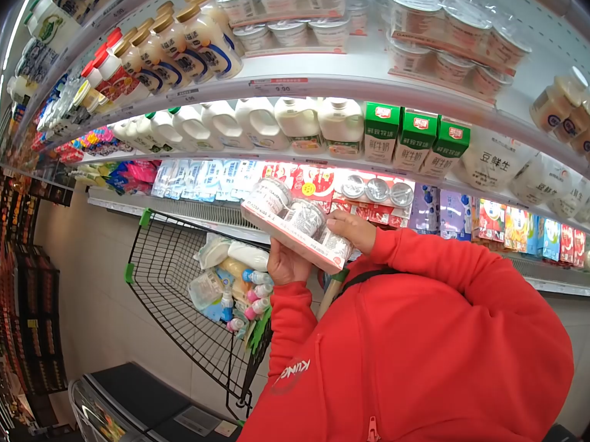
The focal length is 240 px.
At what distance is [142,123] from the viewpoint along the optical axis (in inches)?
24.96

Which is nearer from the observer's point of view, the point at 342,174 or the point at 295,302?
the point at 295,302

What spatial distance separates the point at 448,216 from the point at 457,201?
7.3cm

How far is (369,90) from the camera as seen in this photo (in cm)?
35.0

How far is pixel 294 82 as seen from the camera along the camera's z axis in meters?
0.348

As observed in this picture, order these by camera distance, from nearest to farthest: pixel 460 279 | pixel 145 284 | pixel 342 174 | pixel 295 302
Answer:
pixel 460 279, pixel 295 302, pixel 342 174, pixel 145 284

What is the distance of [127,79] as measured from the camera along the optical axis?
370mm

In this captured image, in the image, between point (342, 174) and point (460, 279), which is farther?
point (342, 174)

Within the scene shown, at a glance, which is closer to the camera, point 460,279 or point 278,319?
point 460,279

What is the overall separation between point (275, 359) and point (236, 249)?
0.537 meters

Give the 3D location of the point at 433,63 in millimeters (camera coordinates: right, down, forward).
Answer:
(209, -245, 256)

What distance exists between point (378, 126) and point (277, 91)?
222 mm

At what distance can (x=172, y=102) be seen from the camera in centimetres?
43.9

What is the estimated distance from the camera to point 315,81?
0.341m

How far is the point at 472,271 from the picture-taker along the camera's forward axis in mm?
294

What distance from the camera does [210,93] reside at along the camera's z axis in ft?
1.307

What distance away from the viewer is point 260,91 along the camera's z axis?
379 millimetres

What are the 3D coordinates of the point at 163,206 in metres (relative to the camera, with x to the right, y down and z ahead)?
(-0.739, -0.087, 1.185)

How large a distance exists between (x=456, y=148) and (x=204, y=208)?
43.63 inches

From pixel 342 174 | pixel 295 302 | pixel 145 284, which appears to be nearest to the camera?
pixel 295 302

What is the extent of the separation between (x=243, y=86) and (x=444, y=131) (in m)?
0.401

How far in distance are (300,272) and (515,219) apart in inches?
32.23

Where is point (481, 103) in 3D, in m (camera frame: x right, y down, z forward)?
(0.308, -0.203, 0.266)
